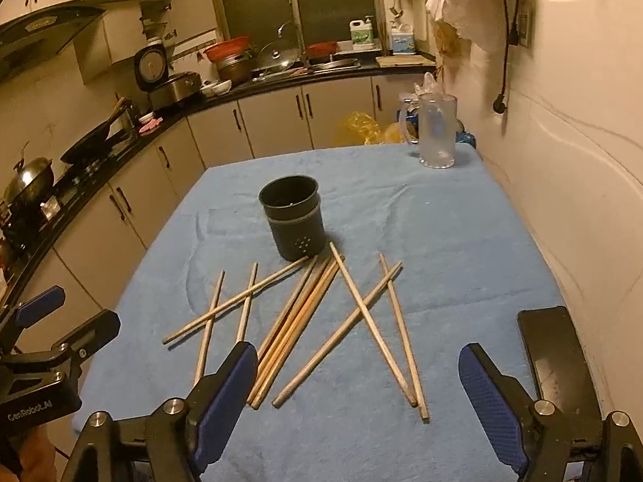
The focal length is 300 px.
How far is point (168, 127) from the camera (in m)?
1.213
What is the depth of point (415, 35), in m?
1.355
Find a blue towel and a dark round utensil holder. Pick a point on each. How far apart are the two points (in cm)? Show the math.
Blue towel: pixel (345, 442), depth ~ 24.3 cm
Dark round utensil holder: pixel (292, 239), depth ~ 39.4 cm
Difference in the image plane ~ 21.5 cm
Depth difference = 39.4 - 24.3 = 15.1 cm
Straight-line distance = sqrt(difference in the image plane**2 + depth difference**2) = sqrt(21.5**2 + 15.1**2) = 26.3 cm
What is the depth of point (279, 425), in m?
0.258
